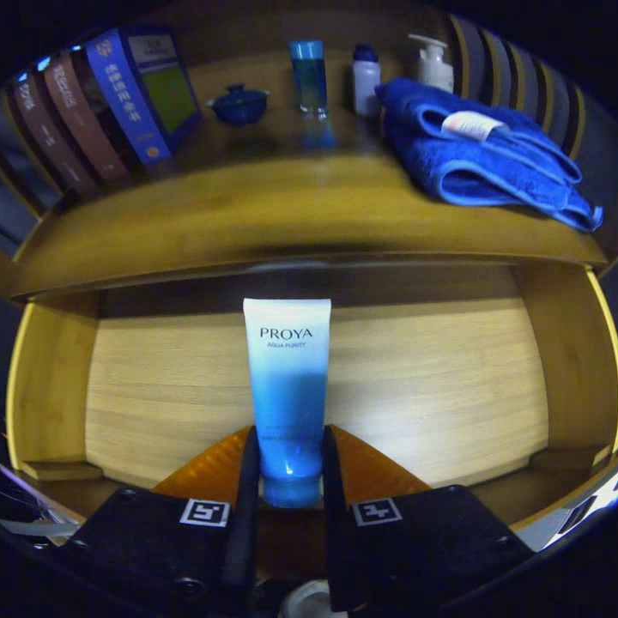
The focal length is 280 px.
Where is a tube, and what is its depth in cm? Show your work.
Pixel: (288, 385)
Edge pixels: (253, 403), (325, 403)
Apparent span = 325 - 253 = 72 px
Actual span ≈ 3.0 cm
Distance = focal length * actual span / apparent span = 280 * 3.0 / 72 = 11.7 cm
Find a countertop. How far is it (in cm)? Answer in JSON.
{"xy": [269, 215], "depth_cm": 15.4}
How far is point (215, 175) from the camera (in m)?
0.18
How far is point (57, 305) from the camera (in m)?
0.20
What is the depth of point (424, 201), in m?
0.15
